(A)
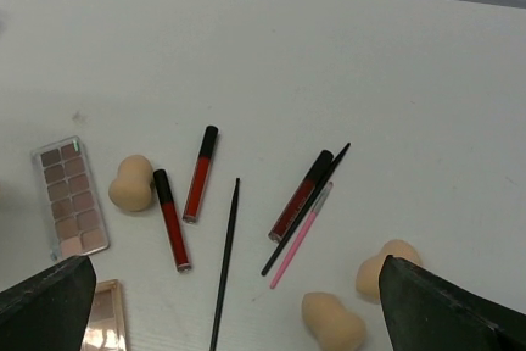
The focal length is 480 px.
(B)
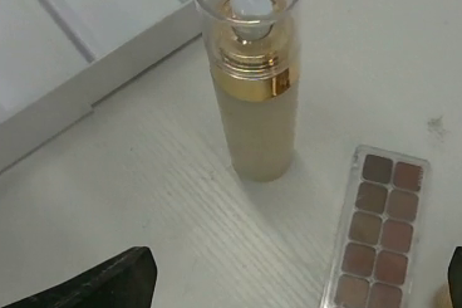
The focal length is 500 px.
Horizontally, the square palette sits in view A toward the left.
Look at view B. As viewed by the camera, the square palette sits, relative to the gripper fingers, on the right.
